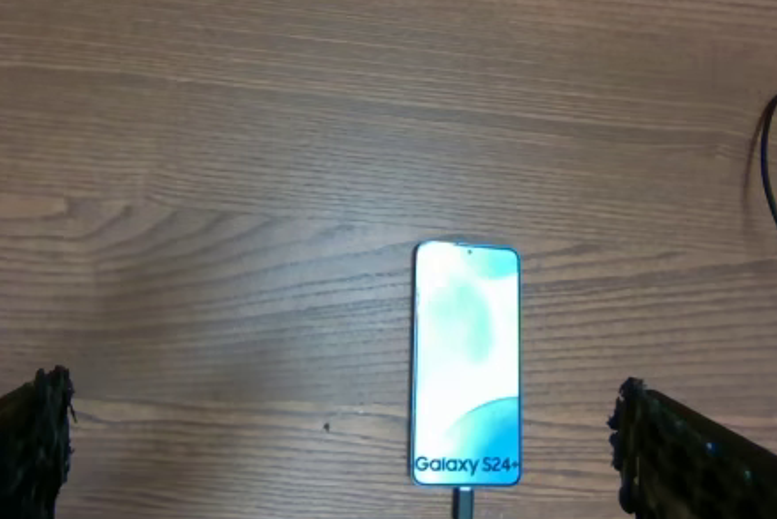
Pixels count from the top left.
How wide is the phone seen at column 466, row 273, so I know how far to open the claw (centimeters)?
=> roughly 7.3 centimeters
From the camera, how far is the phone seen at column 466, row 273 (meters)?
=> roughly 0.394 meters
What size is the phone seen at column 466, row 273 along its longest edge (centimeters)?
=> roughly 15.6 centimeters
